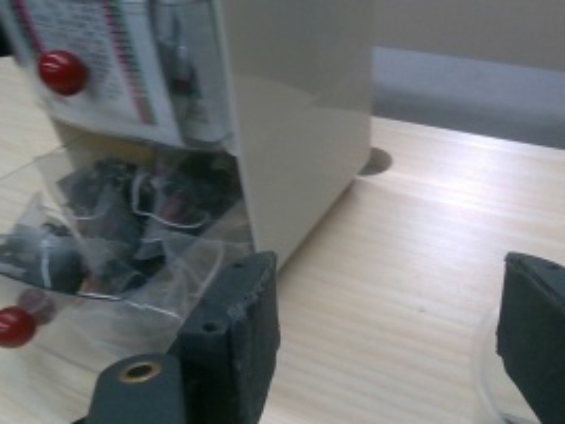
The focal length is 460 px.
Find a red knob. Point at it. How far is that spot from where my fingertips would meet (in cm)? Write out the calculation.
Where the fingertips would meet: at (383, 279), depth ≈ 11.2 cm
Red knob: at (60, 68), depth ≈ 17.8 cm
Forward = object depth − fingertip depth = 17.8 − 11.2 = 6.6 cm
Right of the fingertips ≈ -12.1 cm
Down from the fingertips ≈ -7.9 cm
Distance = √(forward² + right² + down²) = √(6.6² + (-12.1)² + (-7.9)²) = 15.9 cm
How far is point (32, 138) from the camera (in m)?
0.431
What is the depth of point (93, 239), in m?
0.226
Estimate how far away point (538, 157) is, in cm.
39.7
